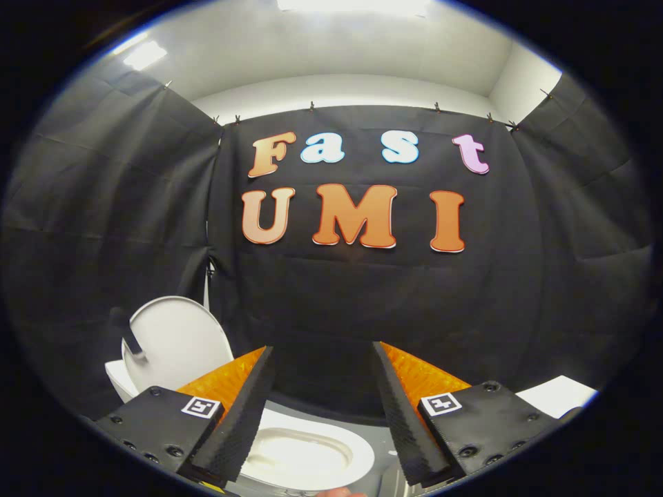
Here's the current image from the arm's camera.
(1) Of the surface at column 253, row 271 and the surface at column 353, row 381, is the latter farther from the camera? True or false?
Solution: False.
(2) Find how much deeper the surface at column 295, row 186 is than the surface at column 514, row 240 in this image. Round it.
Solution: The gap is 31 centimeters.
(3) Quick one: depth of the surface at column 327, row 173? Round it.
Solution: About 109 centimeters from the camera.
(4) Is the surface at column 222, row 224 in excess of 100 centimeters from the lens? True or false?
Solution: True.
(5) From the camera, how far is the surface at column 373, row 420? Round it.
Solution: Around 91 centimeters.
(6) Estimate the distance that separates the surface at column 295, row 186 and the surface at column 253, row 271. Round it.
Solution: Close to 58 centimeters.
